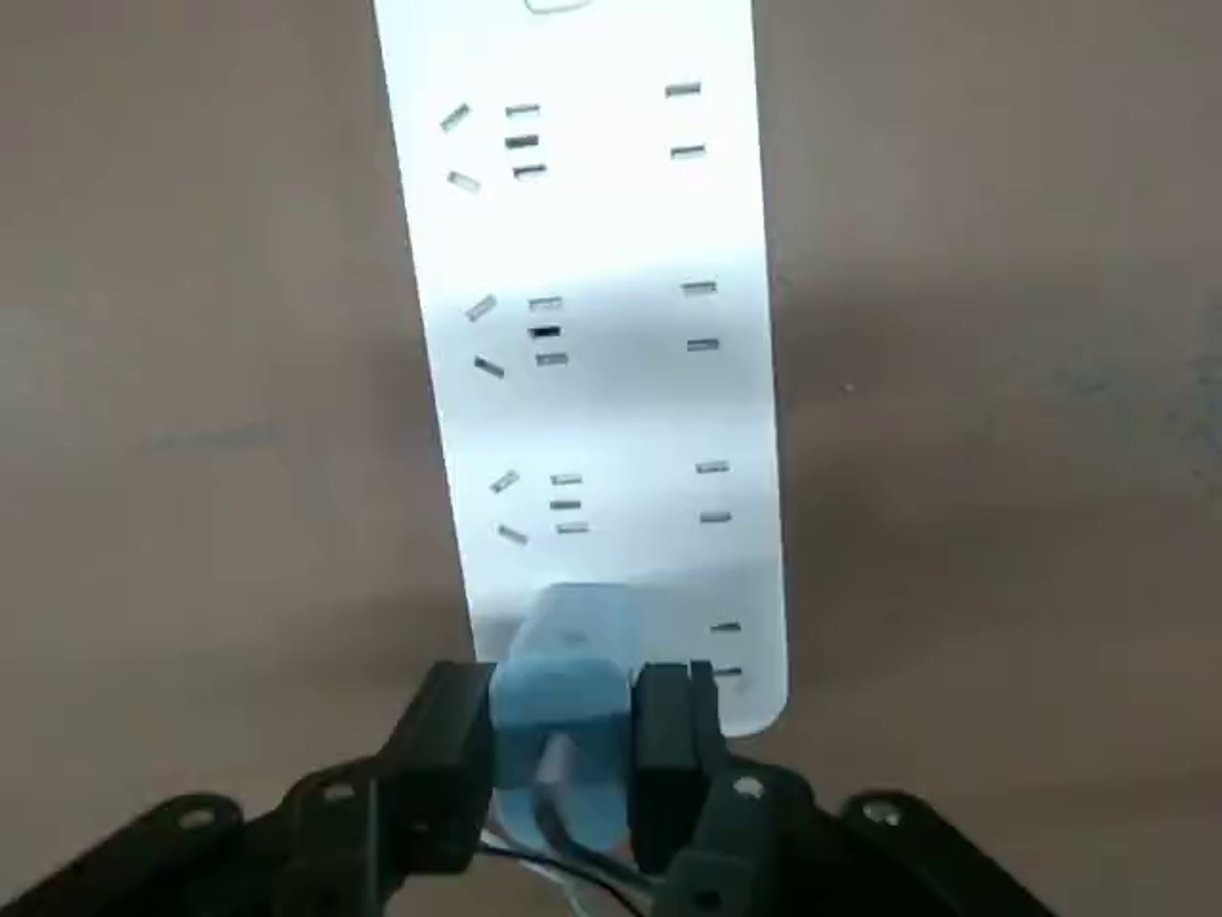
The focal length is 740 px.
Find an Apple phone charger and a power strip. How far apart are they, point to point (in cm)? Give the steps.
Apple phone charger: at (566, 719), depth ≈ 13.2 cm
Power strip: at (592, 344), depth ≈ 17.1 cm
Difference across the image ≈ 7.3 cm
Depth difference = 17.1 - 13.2 = 3.9 cm
Straight-line distance = sqrt(difference across the image^2 + depth difference^2) = sqrt(7.3^2 + 3.9^2) = 8.3 cm
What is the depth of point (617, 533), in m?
0.18
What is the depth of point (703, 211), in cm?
16.3
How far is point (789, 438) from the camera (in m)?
0.20
